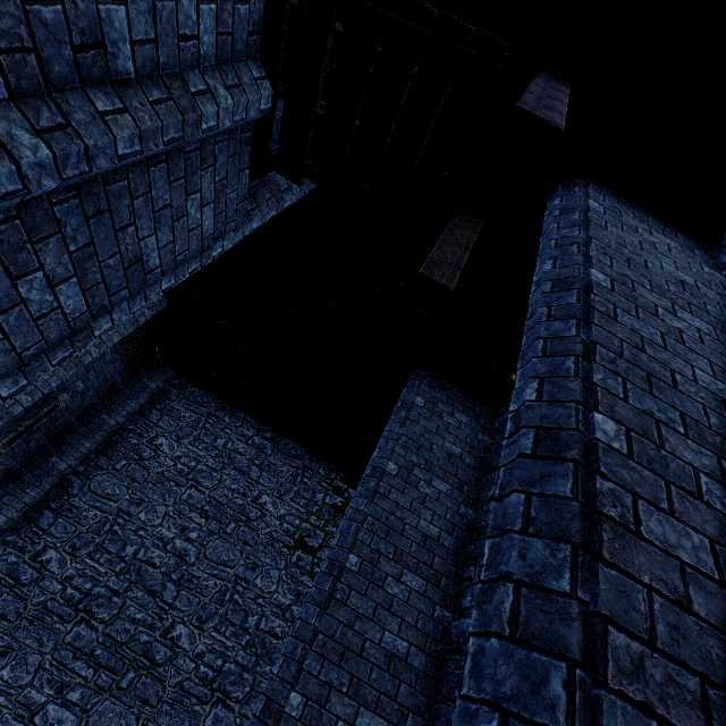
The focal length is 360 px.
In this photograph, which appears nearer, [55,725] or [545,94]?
[545,94]

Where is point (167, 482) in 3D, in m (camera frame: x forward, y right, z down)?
(10.20, -5.50, 3.36)

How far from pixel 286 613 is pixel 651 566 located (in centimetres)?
1026

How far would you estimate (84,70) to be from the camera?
1982 mm

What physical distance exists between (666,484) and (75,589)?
11.4 m

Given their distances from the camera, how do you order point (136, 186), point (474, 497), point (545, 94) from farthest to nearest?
point (474, 497), point (545, 94), point (136, 186)

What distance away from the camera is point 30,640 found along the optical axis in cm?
766

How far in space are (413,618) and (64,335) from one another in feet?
16.3

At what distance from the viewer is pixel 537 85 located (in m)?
3.06

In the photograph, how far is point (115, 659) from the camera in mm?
7906

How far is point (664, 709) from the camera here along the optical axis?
1093 millimetres

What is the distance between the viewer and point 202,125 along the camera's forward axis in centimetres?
272

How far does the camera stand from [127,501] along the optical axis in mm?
9625

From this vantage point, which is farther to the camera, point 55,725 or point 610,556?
point 55,725

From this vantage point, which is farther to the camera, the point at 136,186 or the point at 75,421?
the point at 75,421

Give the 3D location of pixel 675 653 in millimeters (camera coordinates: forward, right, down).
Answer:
(1206, 1038, 967)

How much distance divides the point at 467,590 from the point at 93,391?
10458mm

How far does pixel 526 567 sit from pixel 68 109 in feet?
10.3

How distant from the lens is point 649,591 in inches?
51.6

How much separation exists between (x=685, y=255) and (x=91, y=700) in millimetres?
12563

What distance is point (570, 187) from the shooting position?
13.6 ft

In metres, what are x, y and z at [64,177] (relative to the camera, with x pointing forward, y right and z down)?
(2.01, -1.65, -1.03)

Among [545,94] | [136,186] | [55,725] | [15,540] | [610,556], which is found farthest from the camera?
[15,540]
